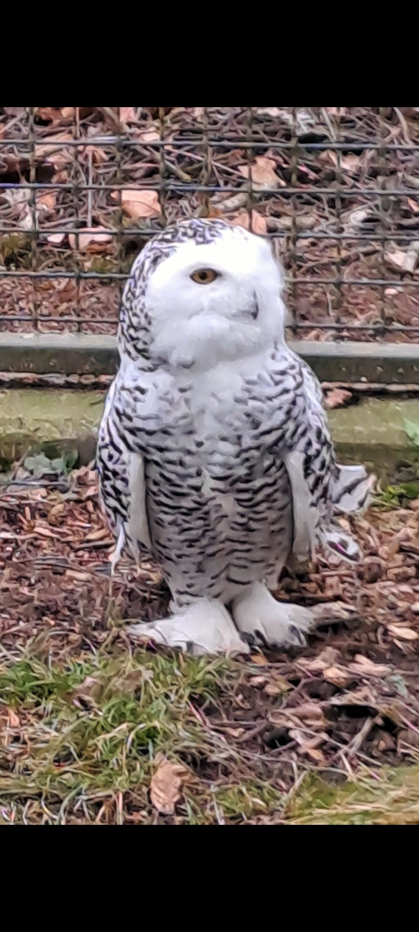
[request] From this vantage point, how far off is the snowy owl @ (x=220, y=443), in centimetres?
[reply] 190.2 cm
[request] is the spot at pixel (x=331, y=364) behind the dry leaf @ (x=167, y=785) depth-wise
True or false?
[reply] true
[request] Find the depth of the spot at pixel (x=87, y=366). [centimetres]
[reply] 252.4 cm
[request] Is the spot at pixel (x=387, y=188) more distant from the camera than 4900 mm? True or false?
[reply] false
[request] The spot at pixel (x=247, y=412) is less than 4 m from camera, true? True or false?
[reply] true
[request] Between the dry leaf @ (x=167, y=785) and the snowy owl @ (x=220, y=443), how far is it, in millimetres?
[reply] 388 mm
